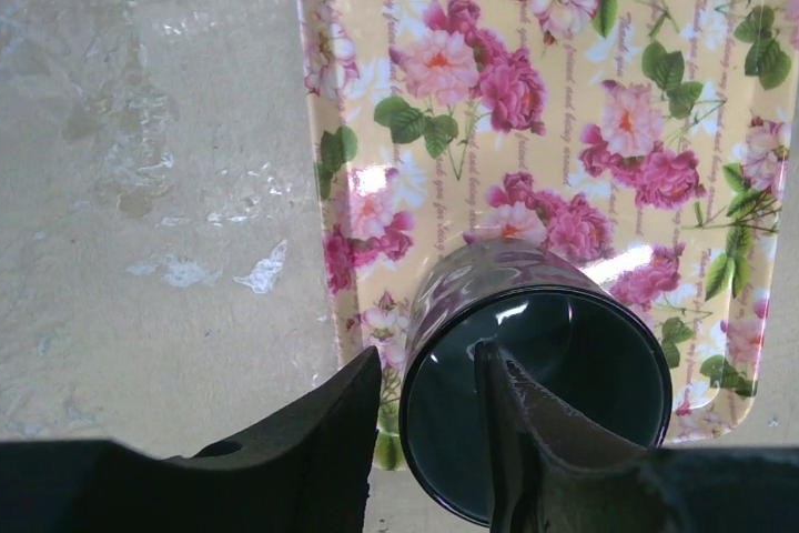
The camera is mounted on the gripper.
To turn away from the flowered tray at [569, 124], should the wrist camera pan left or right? Left.
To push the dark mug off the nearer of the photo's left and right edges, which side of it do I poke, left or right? Left.
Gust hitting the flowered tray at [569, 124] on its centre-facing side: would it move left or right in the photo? Right.
